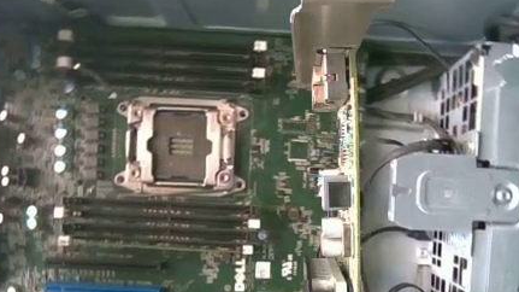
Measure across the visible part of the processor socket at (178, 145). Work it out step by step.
Actual size ~ 8.5 cm
Edge pixels: (125, 144), (235, 148)
Apparent size = sqrt((235 - 125)**2 + (148 - 144)**2) = 110 px
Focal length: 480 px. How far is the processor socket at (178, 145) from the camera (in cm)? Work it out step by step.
Depth = focal length * actual size / apparent size = 480 * 8.5 / 110 = 37.1 cm
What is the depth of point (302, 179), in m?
0.379
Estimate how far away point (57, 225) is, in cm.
37.1
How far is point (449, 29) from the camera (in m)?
0.344
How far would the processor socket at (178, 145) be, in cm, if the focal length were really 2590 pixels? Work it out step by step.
Depth = focal length * actual size / apparent size = 2590 * 8.5 / 110 = 200.1 cm
